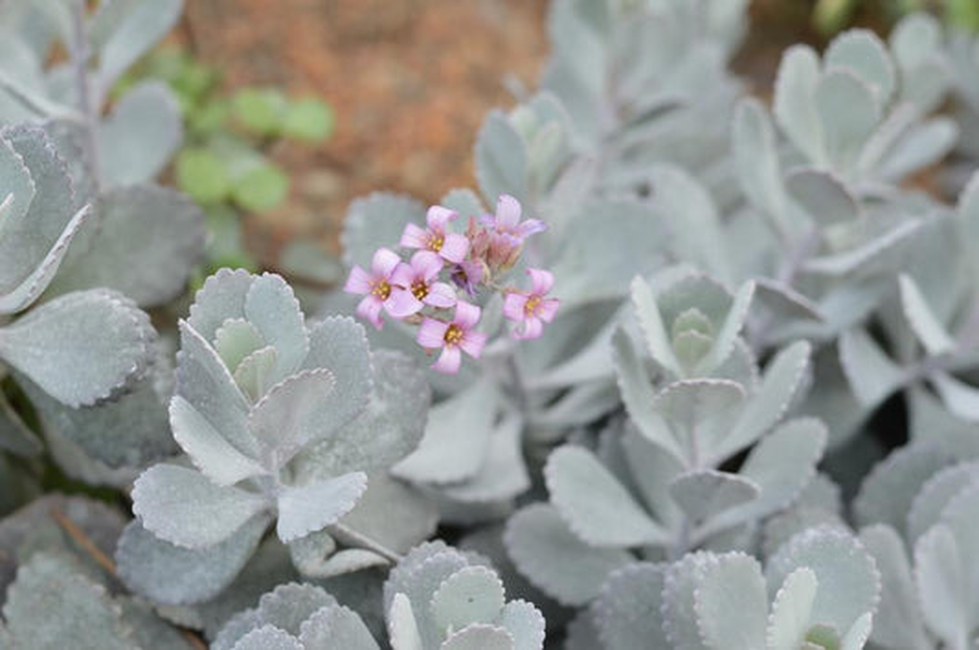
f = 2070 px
range the fuzzy leaf @ <136, 245> to the pink flower cluster @ <454, 278> = 10.9 cm.
the rosette of leaves @ <269, 443> depth from viewpoint = 42.4 cm.
farther from lens, the pink flower cluster or the fuzzy leaf @ <136, 245> = The fuzzy leaf.
